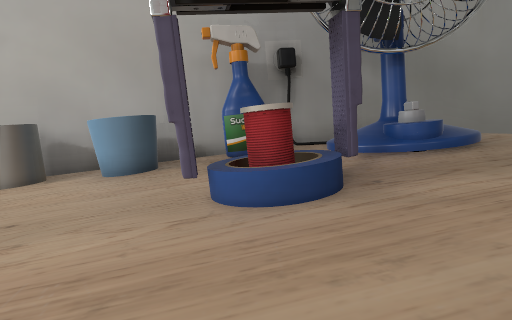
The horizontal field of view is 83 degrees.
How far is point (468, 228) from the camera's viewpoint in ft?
0.431

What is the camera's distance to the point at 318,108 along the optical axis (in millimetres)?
634

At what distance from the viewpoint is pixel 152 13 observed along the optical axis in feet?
0.661

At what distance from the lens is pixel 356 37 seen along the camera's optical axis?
0.238 metres

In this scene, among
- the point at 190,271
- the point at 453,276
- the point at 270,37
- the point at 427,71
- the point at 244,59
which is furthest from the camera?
the point at 427,71

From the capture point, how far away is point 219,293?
101 millimetres

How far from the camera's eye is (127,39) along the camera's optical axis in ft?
1.770

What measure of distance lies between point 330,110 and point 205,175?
387 millimetres

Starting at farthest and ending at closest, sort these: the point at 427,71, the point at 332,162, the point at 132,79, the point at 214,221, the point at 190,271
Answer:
1. the point at 427,71
2. the point at 132,79
3. the point at 332,162
4. the point at 214,221
5. the point at 190,271

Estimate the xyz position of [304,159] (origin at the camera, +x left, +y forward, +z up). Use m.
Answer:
(-0.045, 0.271, 0.000)

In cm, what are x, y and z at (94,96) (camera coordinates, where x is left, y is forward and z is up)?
(29.9, 53.7, 11.7)

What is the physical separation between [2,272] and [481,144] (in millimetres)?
473

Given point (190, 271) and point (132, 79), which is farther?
point (132, 79)

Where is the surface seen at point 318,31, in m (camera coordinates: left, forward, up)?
(-0.133, 0.617, 0.273)

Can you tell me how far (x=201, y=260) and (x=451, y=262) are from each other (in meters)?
0.097

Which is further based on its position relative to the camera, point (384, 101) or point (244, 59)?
point (244, 59)

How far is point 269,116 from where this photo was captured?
224 millimetres

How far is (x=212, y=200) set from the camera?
0.230 meters

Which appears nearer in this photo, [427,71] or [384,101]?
[384,101]

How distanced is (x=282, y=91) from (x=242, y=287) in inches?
21.56

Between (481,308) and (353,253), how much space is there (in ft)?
0.148

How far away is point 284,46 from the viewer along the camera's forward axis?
604mm

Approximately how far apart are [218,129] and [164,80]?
38.2cm
